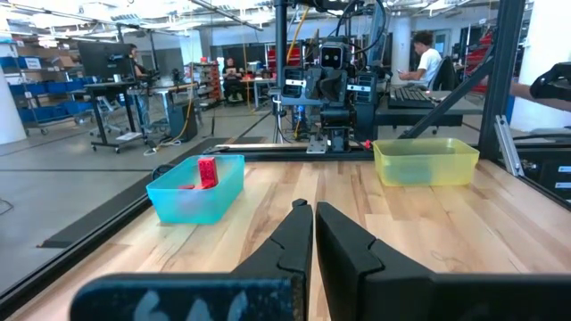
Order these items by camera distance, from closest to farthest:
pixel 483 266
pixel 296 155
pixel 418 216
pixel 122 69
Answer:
pixel 483 266
pixel 418 216
pixel 296 155
pixel 122 69

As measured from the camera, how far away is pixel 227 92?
4.244 metres

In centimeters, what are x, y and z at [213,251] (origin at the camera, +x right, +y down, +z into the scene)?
(-9.6, 11.4, 37.1)

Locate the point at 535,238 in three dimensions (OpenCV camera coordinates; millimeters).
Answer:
(298, 91, 344)

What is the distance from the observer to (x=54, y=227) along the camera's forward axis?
1.894m

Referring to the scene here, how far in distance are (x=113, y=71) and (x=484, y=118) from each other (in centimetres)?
379.6

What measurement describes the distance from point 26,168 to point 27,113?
1298mm

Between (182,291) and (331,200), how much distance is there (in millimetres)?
440

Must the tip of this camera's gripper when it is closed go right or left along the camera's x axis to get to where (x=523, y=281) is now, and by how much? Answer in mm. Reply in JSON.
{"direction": "right", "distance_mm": 18}

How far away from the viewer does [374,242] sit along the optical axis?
7.2 cm

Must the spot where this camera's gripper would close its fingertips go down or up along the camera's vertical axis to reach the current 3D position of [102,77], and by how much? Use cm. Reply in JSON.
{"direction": "up", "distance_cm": 100.6}

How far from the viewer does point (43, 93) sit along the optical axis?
12.651ft

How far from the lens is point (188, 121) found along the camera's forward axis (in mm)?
3570

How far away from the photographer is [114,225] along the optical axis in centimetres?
43.8

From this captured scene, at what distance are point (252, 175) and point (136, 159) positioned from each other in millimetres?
2781

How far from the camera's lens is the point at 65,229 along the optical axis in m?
1.859

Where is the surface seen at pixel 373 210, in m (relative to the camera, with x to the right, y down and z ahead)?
(0.126, 0.070, 0.426)

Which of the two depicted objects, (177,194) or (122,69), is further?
(122,69)

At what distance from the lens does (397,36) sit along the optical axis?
326.1 centimetres

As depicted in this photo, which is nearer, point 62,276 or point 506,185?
point 62,276

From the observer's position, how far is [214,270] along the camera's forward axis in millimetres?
340

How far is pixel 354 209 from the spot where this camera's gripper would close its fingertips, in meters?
0.338

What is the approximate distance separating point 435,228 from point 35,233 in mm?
2402

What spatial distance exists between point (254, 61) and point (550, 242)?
4.081 meters

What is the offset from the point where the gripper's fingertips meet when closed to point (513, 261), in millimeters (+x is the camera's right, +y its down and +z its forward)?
(237, 89, 204)

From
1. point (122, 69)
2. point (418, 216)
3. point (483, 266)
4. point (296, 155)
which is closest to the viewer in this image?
point (483, 266)

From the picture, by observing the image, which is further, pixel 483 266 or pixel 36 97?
pixel 36 97
